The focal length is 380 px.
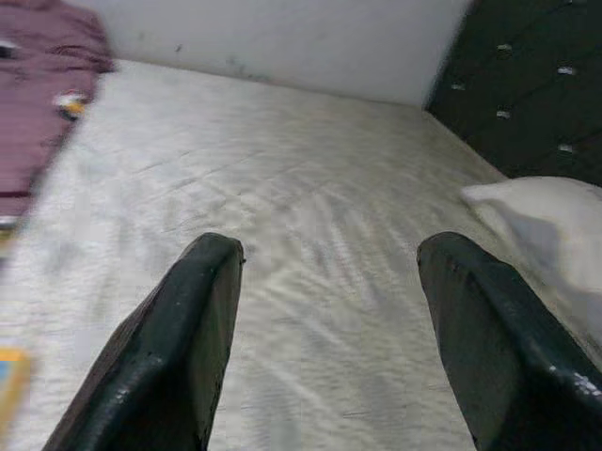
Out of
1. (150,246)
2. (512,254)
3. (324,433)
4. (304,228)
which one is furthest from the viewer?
(512,254)

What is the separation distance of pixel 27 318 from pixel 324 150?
783mm

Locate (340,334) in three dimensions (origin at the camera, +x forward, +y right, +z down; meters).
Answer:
(0.566, 0.056, 0.167)

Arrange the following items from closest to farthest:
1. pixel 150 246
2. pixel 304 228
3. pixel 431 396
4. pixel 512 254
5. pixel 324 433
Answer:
1. pixel 324 433
2. pixel 431 396
3. pixel 150 246
4. pixel 304 228
5. pixel 512 254

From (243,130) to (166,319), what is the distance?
1.026m

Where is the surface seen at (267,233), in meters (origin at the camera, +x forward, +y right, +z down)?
(0.718, -0.064, 0.022)

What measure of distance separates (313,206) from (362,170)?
0.261m

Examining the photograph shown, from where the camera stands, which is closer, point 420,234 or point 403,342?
point 403,342

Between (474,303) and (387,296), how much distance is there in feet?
1.978

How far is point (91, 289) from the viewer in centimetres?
53.1

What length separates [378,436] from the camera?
0.457 metres

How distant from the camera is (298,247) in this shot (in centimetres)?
70.7

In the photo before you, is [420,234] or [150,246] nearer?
[150,246]

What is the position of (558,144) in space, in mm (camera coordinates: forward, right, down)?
(1076, 718, -218)

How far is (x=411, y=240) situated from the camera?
815mm

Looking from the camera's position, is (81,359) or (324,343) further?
(324,343)

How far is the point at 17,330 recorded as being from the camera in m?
0.462

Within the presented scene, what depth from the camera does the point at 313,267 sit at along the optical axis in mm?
670

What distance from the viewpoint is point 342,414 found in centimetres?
46.8

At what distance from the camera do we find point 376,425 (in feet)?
1.536

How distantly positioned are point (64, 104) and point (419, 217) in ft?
2.834

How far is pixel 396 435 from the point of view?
464 millimetres

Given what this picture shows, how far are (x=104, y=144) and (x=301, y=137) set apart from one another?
50.9 centimetres
